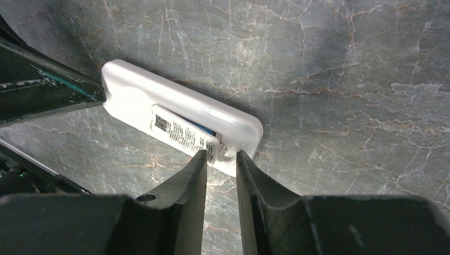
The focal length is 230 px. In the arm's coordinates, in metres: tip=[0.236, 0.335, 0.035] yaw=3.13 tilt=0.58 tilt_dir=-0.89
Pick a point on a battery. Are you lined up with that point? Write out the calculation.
Battery: at (186, 133)
Where the gripper would land: (229, 144)
Gap right in the image ~ -0.028 m
Gap up in the image ~ 0.008 m
Image right, in the arm's axes = (cos(yaw), sin(yaw)) = (cos(3.13), sin(3.13)) = (-1.000, 0.012)
Image up, in the arm's axes = (-sin(yaw), cos(yaw)) = (-0.012, -1.000)
Move = gap right * image right + gap up * image up = -0.028 * (-1.000, 0.012) + 0.008 * (-0.012, -1.000) = (0.028, -0.008) m
New position = tip + move = (0.236, 0.335) + (0.028, -0.008) = (0.264, 0.327) m
Distance to move = sqrt(0.028**2 + (-0.008)**2) = 0.029 m
Lined up (within 0.02 m)? 0.029 >= 0.02, so no
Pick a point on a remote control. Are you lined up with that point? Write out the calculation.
Remote control: at (132, 95)
Where the gripper would land: (229, 144)
Gap right in the image ~ -0.076 m
Gap up in the image ~ 0.027 m
Image right, in the arm's axes = (cos(yaw), sin(yaw)) = (cos(3.13), sin(3.13)) = (-1.000, 0.012)
Image up, in the arm's axes = (-sin(yaw), cos(yaw)) = (-0.012, -1.000)
Move = gap right * image right + gap up * image up = -0.076 * (-1.000, 0.012) + 0.027 * (-0.012, -1.000) = (0.076, -0.028) m
New position = tip + move = (0.236, 0.335) + (0.076, -0.028) = (0.312, 0.307) m
Distance to move = sqrt(0.076**2 + (-0.028)**2) = 0.081 m
Lined up (within 0.02 m)? 0.081 >= 0.02, so no
